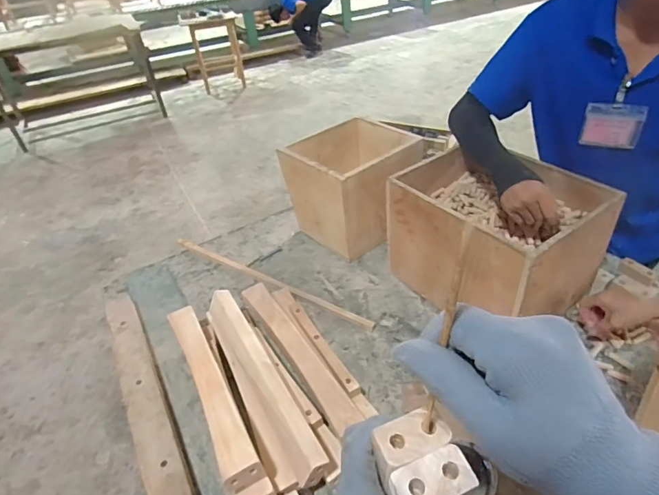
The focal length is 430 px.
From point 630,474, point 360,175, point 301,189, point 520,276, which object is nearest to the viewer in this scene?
point 630,474

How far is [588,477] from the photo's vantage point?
0.179m

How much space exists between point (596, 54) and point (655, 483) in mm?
865

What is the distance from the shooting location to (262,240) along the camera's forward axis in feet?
3.681

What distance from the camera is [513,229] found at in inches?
32.50

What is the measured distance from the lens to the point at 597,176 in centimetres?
90.9

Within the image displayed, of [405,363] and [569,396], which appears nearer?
[569,396]

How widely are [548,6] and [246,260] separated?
84.4cm

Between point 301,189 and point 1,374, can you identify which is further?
point 1,374

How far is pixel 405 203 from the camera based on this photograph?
2.625 feet

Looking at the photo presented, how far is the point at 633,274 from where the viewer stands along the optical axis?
2.564 ft

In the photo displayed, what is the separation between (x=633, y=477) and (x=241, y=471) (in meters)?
0.465

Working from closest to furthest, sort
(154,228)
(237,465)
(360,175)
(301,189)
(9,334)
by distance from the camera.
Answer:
(237,465), (360,175), (301,189), (9,334), (154,228)

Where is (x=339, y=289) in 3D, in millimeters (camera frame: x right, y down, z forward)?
(22, 91, 943)

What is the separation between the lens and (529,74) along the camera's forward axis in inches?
35.23

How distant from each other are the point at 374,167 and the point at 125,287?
25.18 inches

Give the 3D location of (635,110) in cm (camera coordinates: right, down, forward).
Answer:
(58.7, -26.2, 80.4)

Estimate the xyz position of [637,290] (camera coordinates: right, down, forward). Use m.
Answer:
(0.559, 0.078, 0.763)

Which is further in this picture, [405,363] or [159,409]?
[159,409]

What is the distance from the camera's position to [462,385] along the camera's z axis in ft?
0.680

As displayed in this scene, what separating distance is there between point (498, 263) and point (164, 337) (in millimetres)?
659

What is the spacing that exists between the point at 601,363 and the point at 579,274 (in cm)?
15.9

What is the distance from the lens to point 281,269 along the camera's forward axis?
1.031m
